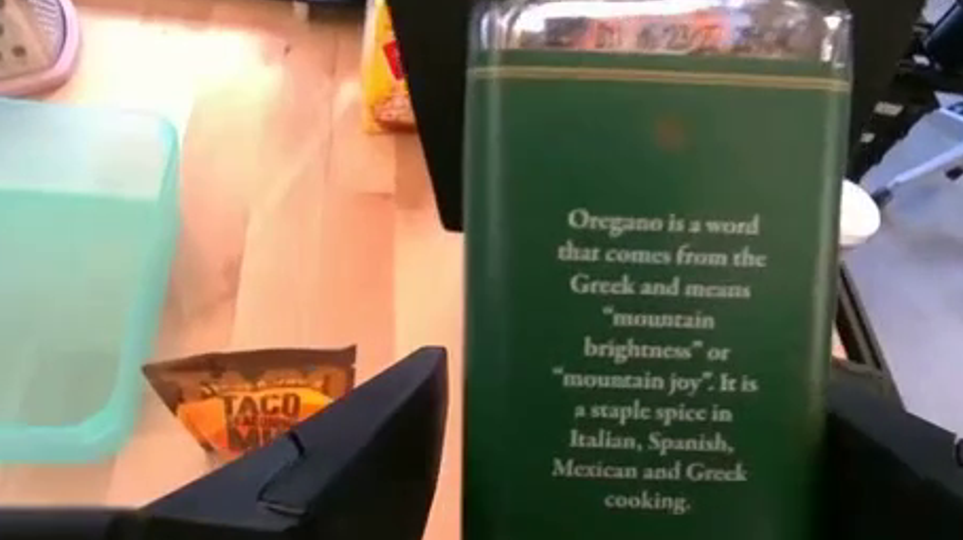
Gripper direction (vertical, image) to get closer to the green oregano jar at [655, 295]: up.
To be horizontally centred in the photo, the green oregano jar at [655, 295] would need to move left.
